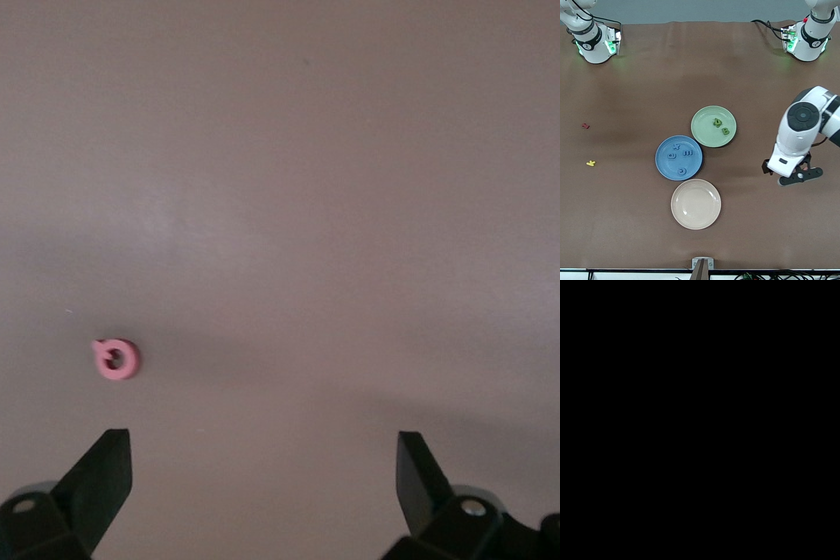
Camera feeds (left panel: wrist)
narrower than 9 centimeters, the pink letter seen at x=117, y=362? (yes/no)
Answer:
Yes.
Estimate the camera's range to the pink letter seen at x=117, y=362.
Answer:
36.9 centimeters.
